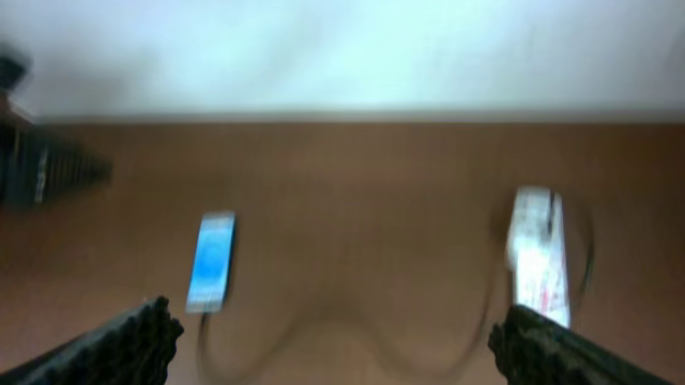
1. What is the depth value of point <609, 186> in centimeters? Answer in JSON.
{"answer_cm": 58.2}
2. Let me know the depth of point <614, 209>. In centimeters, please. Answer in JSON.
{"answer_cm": 56.3}
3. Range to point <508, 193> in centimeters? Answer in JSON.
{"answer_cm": 61.1}
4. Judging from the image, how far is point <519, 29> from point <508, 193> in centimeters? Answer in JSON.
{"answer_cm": 26.6}
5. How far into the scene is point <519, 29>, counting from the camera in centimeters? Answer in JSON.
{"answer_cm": 49.5}
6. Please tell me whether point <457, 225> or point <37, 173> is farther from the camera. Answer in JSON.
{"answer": "point <457, 225>"}
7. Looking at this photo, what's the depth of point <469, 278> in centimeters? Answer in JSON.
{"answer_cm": 55.5}
